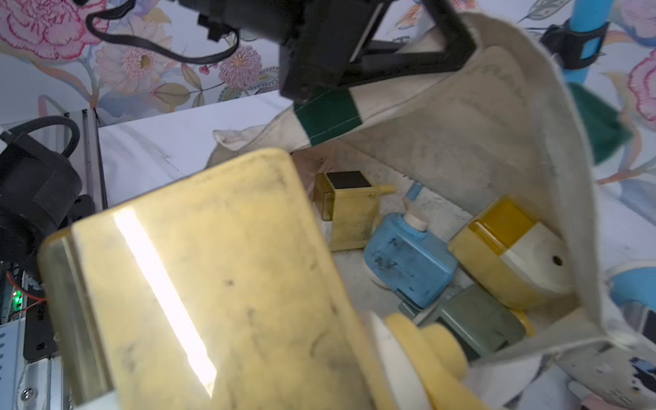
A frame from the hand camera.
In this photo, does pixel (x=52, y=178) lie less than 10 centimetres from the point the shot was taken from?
no
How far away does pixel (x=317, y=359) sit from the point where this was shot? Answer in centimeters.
6.2 centimetres
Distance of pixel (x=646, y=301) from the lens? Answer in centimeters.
34.8 centimetres
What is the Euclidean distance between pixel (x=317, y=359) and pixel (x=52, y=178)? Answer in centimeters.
31.6 centimetres
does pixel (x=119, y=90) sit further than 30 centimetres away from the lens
yes
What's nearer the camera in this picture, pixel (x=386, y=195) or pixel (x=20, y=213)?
pixel (x=20, y=213)
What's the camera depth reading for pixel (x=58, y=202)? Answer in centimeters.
25.4 centimetres
